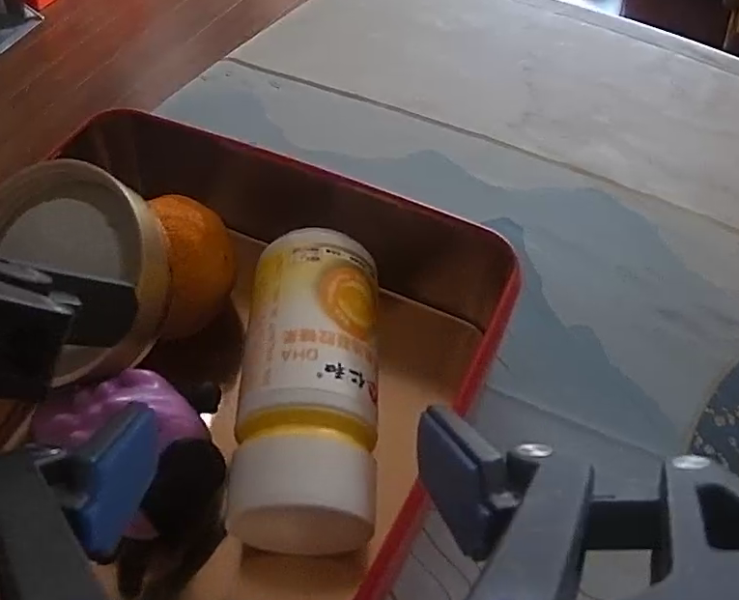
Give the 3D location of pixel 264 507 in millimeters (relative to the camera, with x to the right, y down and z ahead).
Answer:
(-28, 57, 190)

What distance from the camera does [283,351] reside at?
8.61 inches

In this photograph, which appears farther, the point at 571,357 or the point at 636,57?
the point at 636,57

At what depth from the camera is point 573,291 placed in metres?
0.308

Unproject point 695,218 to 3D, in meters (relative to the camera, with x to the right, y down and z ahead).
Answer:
(0.168, -0.039, 0.341)

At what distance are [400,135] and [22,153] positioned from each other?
1.349m

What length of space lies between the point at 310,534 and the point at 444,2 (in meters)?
0.381

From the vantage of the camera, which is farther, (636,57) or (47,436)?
(636,57)

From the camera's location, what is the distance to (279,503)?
18.9 centimetres

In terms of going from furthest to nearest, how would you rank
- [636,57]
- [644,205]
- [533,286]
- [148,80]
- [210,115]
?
1. [148,80]
2. [636,57]
3. [210,115]
4. [644,205]
5. [533,286]

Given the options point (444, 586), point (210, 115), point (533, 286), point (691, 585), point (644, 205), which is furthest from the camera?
point (210, 115)

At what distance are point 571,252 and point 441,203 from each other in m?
0.066

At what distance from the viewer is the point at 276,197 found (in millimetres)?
274

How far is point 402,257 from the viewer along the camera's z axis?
0.269 m

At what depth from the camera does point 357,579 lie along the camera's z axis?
0.226 m

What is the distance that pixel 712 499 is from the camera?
0.279ft

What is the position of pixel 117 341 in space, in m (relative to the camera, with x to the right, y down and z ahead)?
(-0.067, 0.012, 0.183)

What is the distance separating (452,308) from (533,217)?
84 mm

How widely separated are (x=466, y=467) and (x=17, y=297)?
81mm

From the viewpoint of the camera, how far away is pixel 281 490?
192 millimetres

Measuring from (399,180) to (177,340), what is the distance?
14.5 cm

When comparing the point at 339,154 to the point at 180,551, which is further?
the point at 339,154

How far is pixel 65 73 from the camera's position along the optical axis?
5.350 feet
